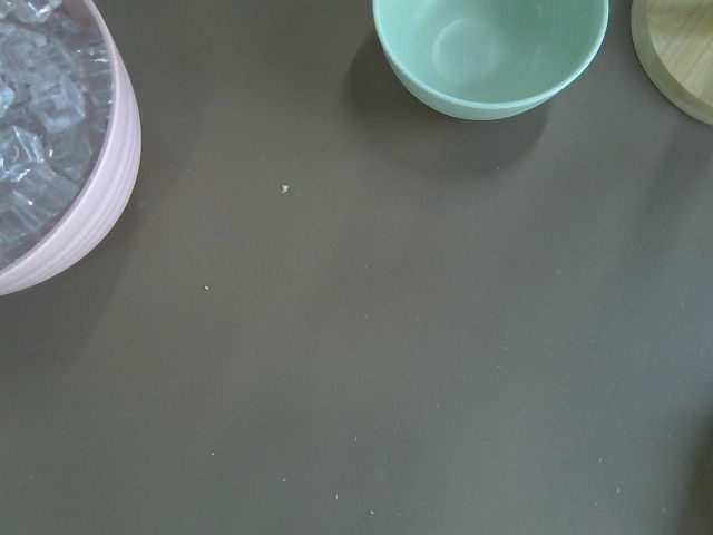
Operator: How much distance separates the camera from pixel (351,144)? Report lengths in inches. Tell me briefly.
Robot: Roughly 13.6 inches from the viewpoint.
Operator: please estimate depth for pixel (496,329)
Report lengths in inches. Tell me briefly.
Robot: I'd estimate 12.5 inches.
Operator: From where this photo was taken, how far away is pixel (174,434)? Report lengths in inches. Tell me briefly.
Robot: About 12.5 inches.
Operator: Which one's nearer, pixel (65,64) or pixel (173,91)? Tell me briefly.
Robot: Pixel (65,64).
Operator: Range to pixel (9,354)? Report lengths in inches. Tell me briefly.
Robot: Maybe 13.0 inches.
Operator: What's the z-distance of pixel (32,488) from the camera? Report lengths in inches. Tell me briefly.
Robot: 12.4 inches, roughly.
